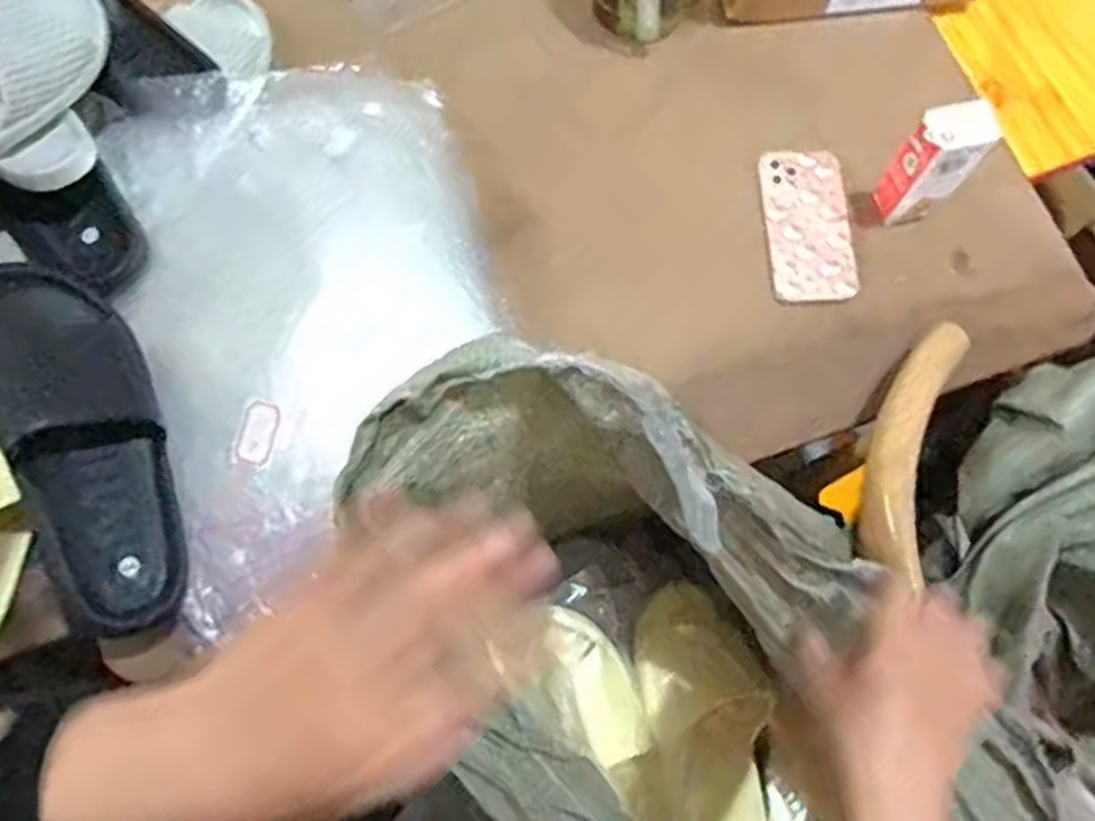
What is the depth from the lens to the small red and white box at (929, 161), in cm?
73.6
